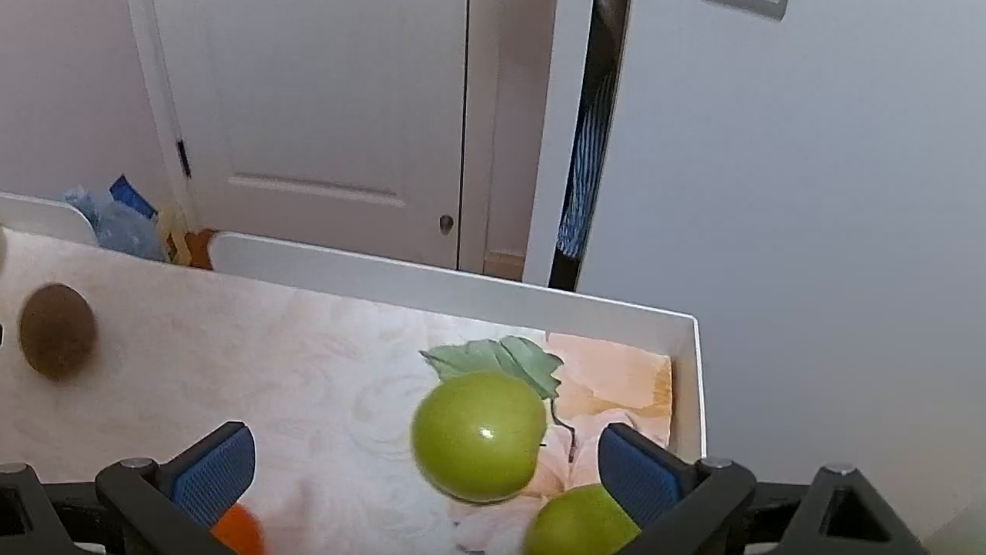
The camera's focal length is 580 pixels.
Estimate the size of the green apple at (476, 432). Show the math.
Physical span: about 5.3 cm
Edges: (460, 499), (492, 372)
Apparent span = sqrt((492 - 460)^2 + (499 - 372)^2) = 131 px
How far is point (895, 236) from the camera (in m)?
0.27
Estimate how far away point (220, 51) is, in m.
1.19
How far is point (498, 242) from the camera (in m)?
1.36
